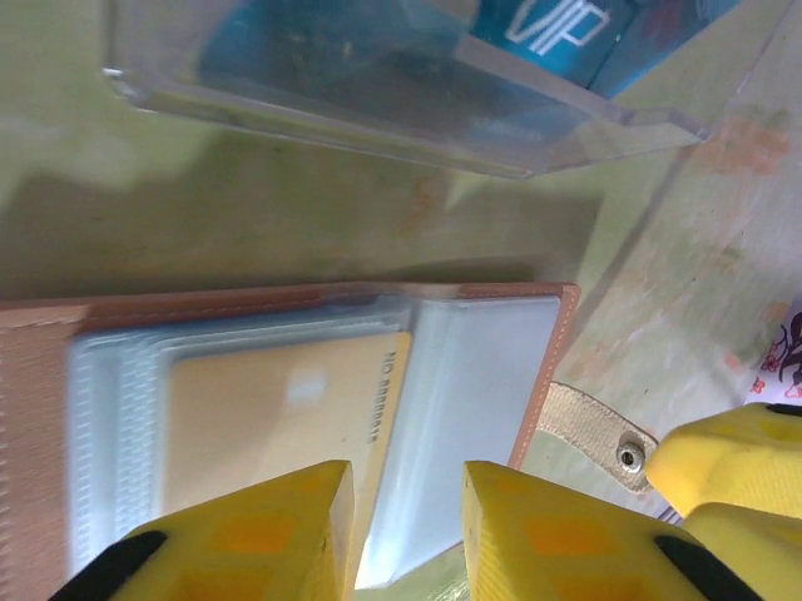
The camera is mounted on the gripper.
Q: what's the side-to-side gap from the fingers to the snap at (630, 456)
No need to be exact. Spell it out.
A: Eight centimetres to the right.
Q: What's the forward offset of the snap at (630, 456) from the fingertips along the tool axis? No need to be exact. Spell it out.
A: Five centimetres.
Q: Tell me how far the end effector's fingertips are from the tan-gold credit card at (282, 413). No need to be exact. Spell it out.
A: Three centimetres.
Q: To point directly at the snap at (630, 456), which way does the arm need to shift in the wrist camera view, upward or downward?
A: Down.
